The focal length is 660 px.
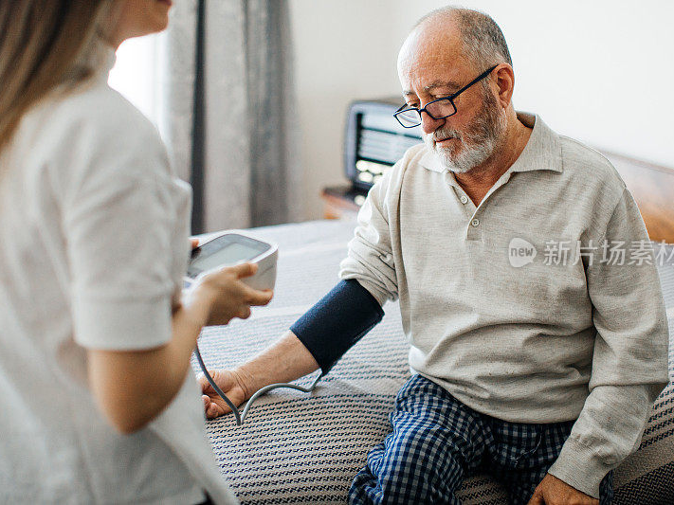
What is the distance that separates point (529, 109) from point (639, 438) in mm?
1493

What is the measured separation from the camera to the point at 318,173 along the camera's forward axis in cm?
327

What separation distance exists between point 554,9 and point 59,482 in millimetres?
2099

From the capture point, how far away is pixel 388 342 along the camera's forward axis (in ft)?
5.16

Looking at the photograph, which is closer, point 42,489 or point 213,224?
point 42,489

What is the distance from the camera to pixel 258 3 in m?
2.73

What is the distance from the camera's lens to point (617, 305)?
1.14 metres

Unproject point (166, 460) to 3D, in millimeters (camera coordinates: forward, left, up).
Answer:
(746, 193, -236)

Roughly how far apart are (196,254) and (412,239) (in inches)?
17.8

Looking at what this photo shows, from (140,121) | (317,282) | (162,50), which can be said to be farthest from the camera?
(162,50)

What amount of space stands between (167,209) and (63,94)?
0.15 meters

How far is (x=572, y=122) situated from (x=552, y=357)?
130 centimetres

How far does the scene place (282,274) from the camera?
1.88 meters

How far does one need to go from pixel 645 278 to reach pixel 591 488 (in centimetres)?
37

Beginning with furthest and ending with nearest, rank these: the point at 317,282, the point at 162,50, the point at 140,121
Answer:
the point at 162,50 > the point at 317,282 > the point at 140,121

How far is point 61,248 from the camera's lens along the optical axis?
2.06 feet

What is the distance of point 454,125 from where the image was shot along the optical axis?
47.7 inches

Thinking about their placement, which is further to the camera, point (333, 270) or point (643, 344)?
point (333, 270)

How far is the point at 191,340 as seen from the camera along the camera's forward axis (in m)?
0.70

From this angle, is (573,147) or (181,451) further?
(573,147)

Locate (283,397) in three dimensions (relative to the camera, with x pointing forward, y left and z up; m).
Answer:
(1.33, 0.11, -0.29)

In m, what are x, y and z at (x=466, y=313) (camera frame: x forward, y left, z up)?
(1.23, -0.24, -0.11)

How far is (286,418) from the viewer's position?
1.27 metres
